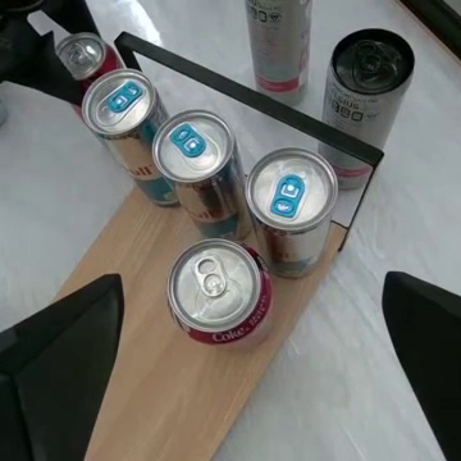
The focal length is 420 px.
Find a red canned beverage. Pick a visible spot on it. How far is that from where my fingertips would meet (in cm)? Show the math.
Where the fingertips would meet: pixel (255, 301), depth ≈ 10.9 cm
Red canned beverage: pixel (219, 287), depth ≈ 23.8 cm
Ahead = object depth − fingertip depth = 23.8 − 10.9 = 12.9 cm
Right of the fingertips ≈ -0.8 cm
Down from the fingertips ≈ 1.4 cm
Total distance = √(ahead² + right² + down²) = √(12.9² + (-0.8)² + 1.4²) = 13.0 cm
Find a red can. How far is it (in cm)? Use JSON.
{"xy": [88, 56], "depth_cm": 34.9}
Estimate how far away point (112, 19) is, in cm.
55.4
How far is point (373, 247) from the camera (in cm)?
39.5
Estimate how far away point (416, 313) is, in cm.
9.5
